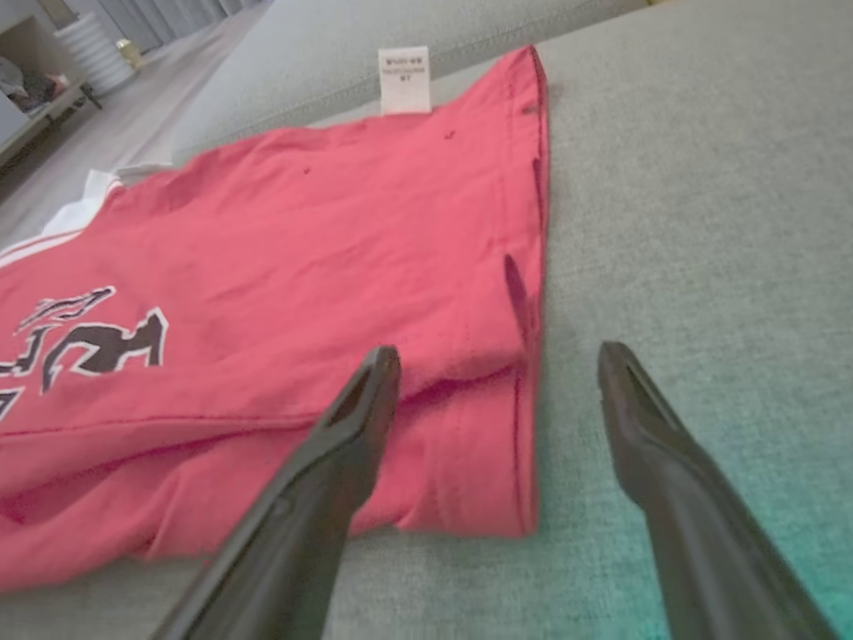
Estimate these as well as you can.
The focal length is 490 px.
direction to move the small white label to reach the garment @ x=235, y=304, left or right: left
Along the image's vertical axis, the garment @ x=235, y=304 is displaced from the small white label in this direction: down.
